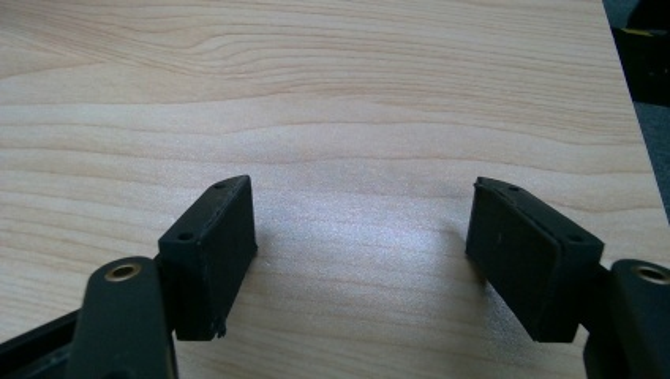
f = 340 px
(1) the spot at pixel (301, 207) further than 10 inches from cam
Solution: No.
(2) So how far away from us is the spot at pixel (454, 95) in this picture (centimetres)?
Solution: 13.7 centimetres.
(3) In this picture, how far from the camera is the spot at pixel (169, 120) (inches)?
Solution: 5.1 inches.
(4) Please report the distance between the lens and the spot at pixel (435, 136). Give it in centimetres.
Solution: 12.7 centimetres.
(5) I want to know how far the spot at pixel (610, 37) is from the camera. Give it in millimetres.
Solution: 156 millimetres.
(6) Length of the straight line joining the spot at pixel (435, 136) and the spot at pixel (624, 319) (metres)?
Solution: 0.085 metres.
